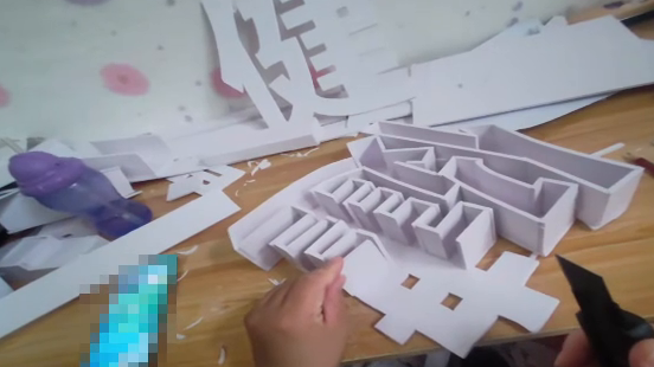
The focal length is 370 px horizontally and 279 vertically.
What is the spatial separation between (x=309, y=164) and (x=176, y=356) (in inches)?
13.67

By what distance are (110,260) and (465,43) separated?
0.696m

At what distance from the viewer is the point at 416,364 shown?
862 millimetres

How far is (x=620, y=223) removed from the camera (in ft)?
0.963

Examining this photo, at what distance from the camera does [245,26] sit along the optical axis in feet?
1.911

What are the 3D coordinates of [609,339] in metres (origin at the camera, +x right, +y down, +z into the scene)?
(0.119, 0.088, 0.141)

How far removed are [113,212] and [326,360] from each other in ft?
1.323

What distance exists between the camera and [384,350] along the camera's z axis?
270 mm

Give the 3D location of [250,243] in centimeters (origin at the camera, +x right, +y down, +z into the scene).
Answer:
(-7.3, 8.0, 36.0)

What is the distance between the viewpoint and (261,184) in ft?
1.779

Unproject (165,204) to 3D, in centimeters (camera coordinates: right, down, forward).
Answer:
(-25.8, 4.9, 61.7)

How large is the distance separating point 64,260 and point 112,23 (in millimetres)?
473

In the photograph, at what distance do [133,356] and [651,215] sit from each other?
482mm

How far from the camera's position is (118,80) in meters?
0.700

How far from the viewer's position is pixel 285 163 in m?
0.565

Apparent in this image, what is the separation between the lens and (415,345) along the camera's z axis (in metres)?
0.266

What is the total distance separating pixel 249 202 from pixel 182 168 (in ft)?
0.679

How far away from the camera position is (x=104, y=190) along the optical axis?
20.00 inches
